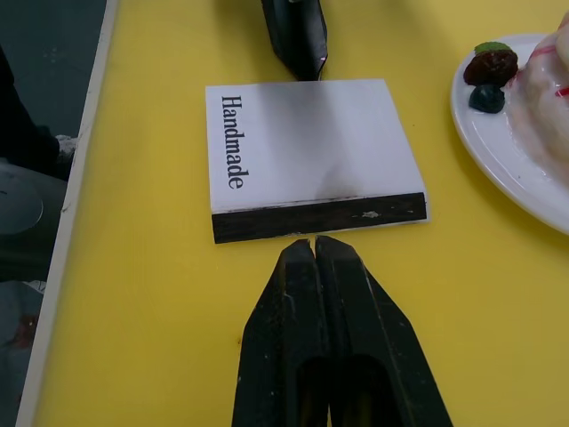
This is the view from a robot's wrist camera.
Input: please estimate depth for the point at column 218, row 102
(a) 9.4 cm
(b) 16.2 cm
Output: (b) 16.2 cm
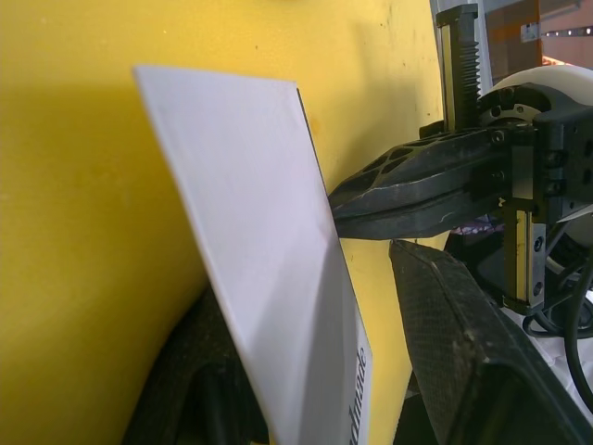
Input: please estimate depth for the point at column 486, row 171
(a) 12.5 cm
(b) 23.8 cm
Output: (a) 12.5 cm
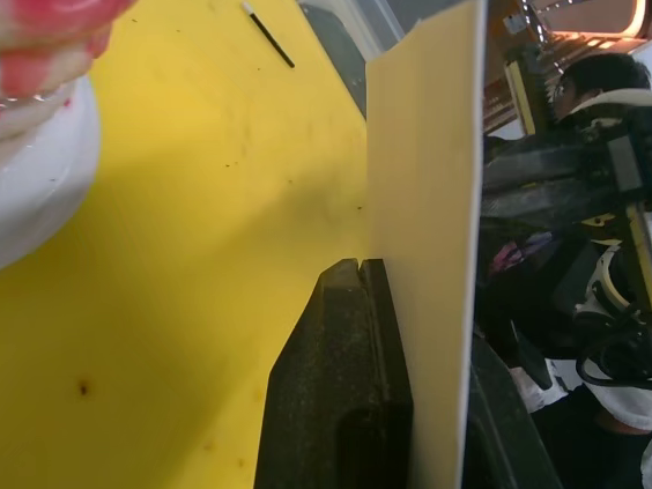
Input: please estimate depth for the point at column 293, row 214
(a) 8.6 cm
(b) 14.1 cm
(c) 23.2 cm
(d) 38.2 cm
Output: (c) 23.2 cm
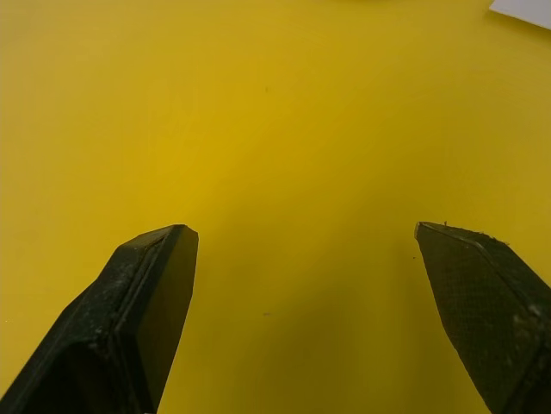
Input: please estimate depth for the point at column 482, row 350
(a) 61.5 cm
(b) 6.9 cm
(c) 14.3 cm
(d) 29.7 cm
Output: (b) 6.9 cm
